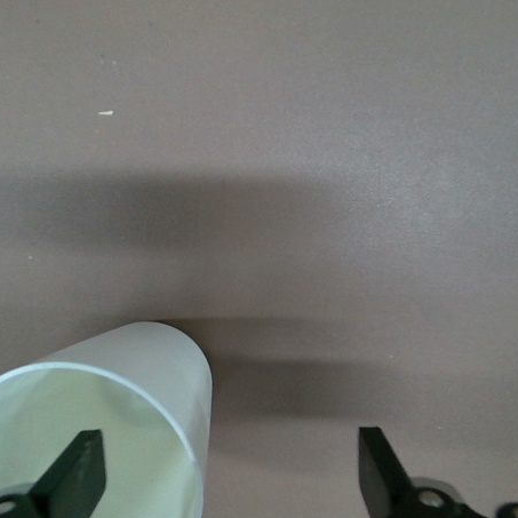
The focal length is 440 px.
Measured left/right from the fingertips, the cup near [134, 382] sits 24 millimeters left.
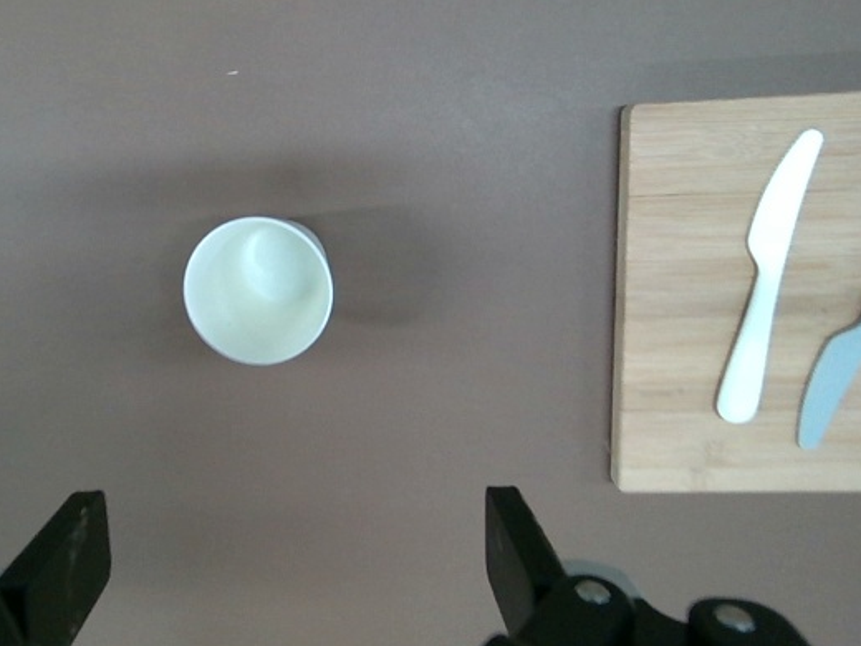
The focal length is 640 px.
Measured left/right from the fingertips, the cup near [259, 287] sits 37 millimeters left.
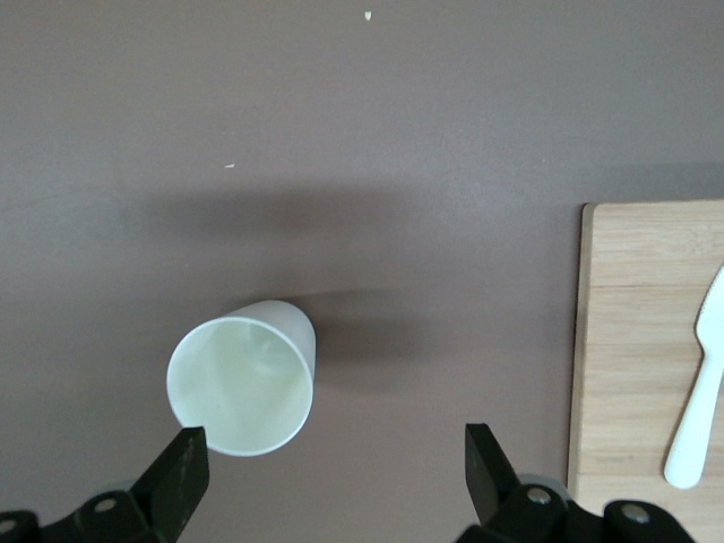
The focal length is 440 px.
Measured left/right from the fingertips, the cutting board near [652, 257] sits 191 millimeters right.
